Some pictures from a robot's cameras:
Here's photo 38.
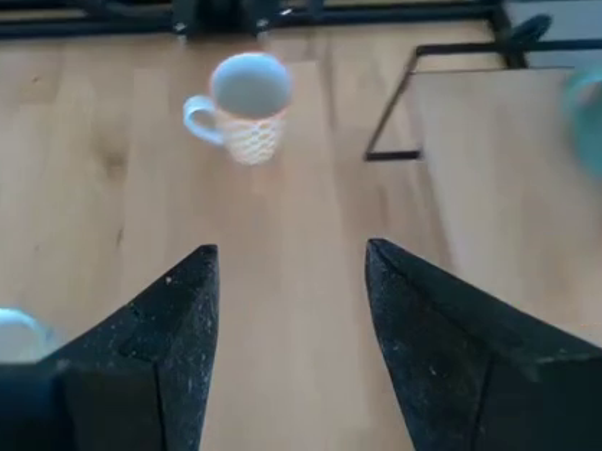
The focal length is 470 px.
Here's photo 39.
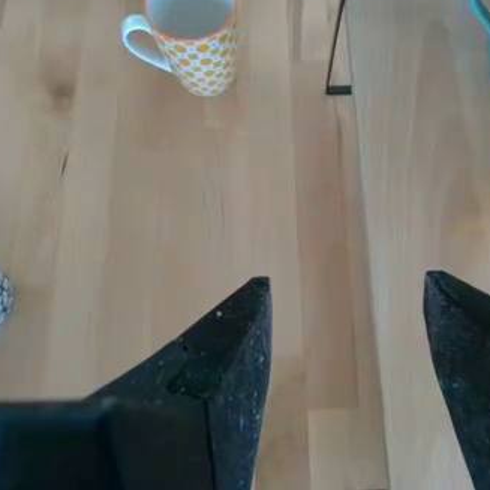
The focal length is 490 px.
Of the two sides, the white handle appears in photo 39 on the left.
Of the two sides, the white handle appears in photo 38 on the left.
